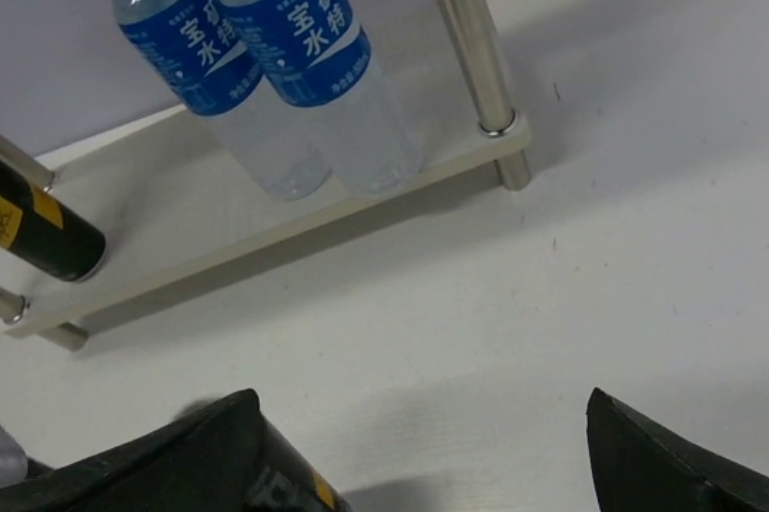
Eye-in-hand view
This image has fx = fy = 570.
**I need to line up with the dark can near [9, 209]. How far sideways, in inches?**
Left by 12.8 in

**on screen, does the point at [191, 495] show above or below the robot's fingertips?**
Below

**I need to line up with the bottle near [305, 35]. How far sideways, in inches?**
Left by 2.8 in

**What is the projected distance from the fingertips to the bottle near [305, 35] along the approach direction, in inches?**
~9.4 in

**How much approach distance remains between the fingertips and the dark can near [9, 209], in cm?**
~26.4 cm

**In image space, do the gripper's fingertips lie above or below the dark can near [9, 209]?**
Below

